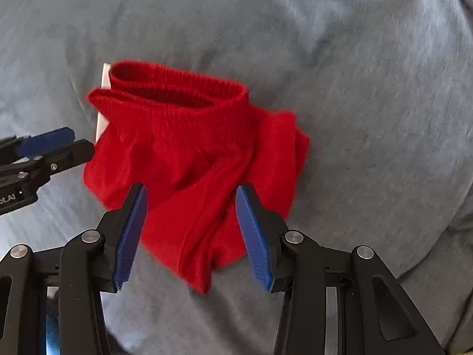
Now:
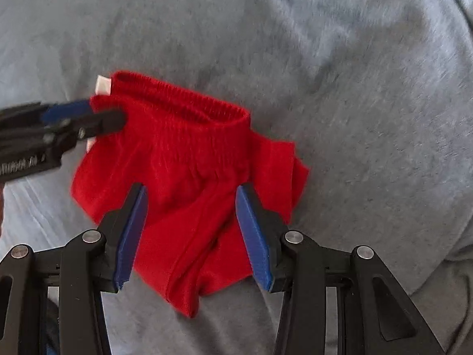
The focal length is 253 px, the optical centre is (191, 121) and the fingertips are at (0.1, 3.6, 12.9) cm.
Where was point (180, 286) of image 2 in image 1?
[192, 261]
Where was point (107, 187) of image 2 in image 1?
[118, 173]
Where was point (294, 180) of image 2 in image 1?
[296, 151]
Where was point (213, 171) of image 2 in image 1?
[218, 148]
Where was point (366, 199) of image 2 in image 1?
[368, 166]
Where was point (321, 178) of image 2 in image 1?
[323, 147]
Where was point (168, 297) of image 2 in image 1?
[181, 273]
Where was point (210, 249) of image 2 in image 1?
[220, 221]
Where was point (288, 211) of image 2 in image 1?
[293, 181]
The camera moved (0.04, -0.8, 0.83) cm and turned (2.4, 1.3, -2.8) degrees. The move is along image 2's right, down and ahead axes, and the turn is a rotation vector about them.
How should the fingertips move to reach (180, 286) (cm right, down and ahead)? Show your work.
In image 1: (192, 261)
Lens distortion: too large to triangulate
Estimated depth ≈ 14.1 cm
Right of the camera ≈ -0.7 cm
Down from the camera ≈ 11.0 cm
From the fingertips = (right, down, depth) - fingertips = (-0.7, 11.0, 14.1) - (0.1, 3.6, 12.9) = (-0.8, 7.4, 1.2) cm
Between the fingers? no
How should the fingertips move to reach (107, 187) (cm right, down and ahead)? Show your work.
In image 1: (118, 173)
Lens distortion: too large to triangulate
Estimated depth ≈ 19.5 cm
Right of the camera ≈ -6.9 cm
Down from the camera ≈ 5.4 cm
From the fingertips = (right, down, depth) - fingertips = (-6.9, 5.4, 19.5) - (0.1, 3.6, 12.9) = (-7.0, 1.8, 6.6) cm
Between the fingers? no
